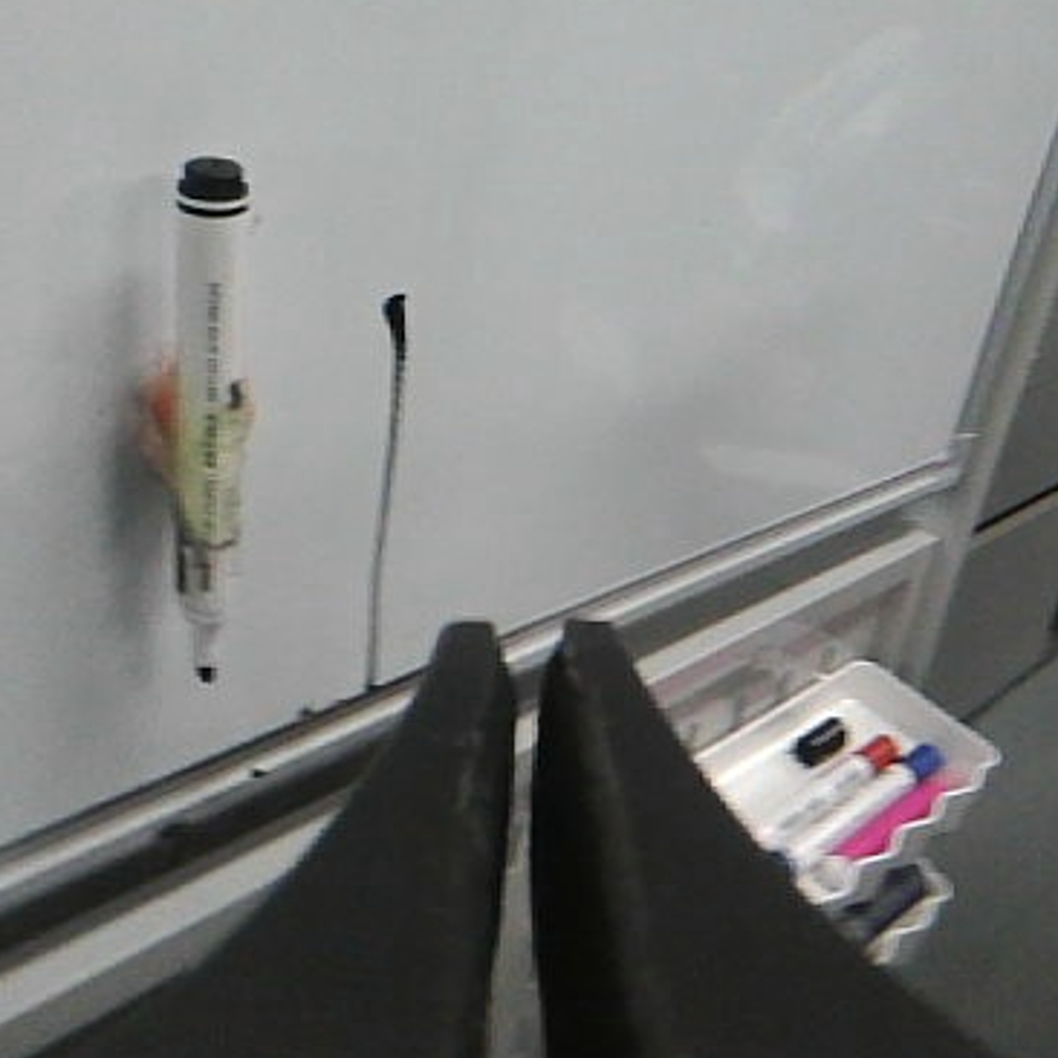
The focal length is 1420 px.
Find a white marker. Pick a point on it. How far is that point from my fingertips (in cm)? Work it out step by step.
Where the fingertips would meet: pixel (529, 723), depth: about 11.6 cm
White marker: pixel (215, 195), depth: about 30.3 cm
Forward = object depth - fingertip depth = 30.3 - 11.6 = 18.7 cm
Right of the fingertips: about -6.7 cm
Down from the fingertips: about -5.9 cm
Straight-line distance = sqrt(forward^2 + right^2 + down^2) = sqrt(18.7^2 + (-6.7)^2 + (-5.9)^2) = 20.7 cm
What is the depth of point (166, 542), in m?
0.360
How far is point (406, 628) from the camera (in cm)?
45.1
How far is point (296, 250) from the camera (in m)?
0.353
